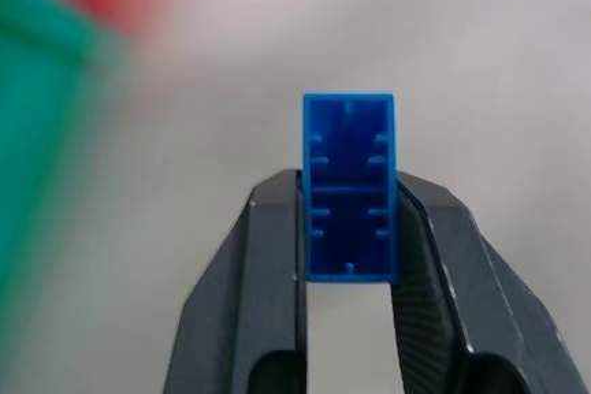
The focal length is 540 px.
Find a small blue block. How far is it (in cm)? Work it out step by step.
Location: (349, 142)
Edges: (303, 188), (396, 188)
Span in pixels = 396 - 303 = 93 px
Physical span ≈ 1.5 cm
Depth = focal length * physical span / span in pixels = 540 * 1.5 / 93 = 8.7 cm
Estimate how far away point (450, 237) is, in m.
0.072
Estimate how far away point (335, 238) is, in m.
0.088
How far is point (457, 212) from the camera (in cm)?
7.7
